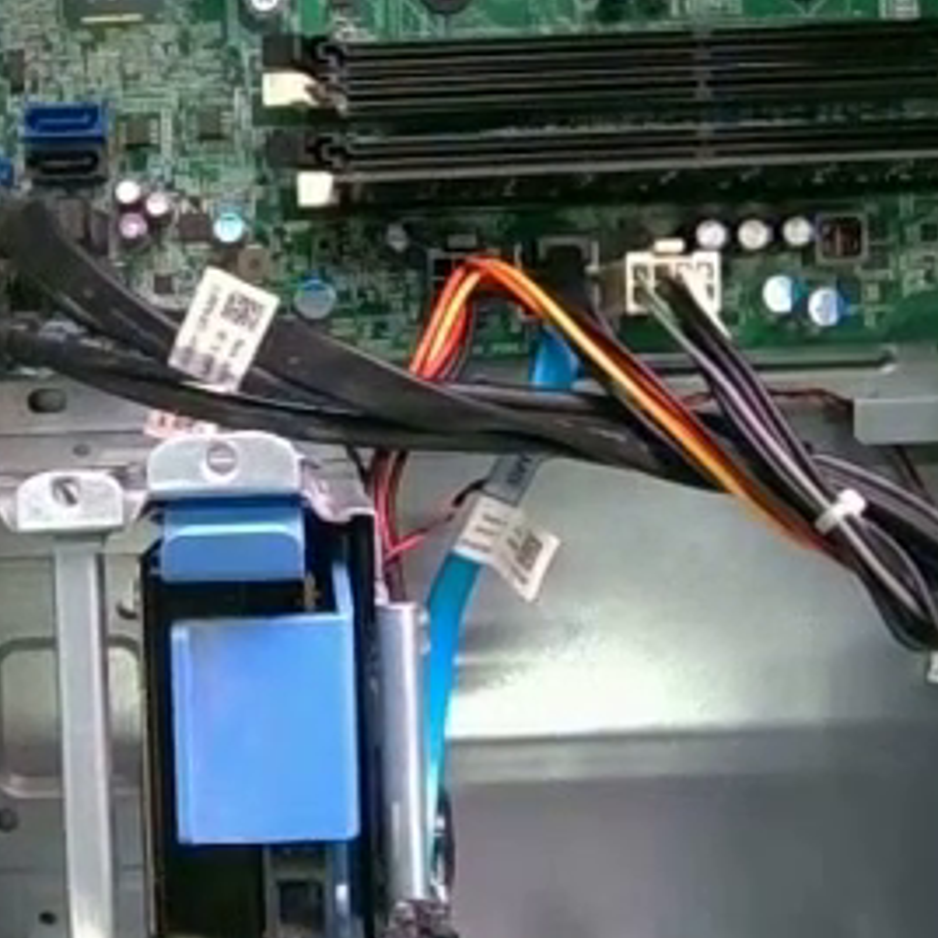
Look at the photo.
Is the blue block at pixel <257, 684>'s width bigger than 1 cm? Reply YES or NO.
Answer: YES
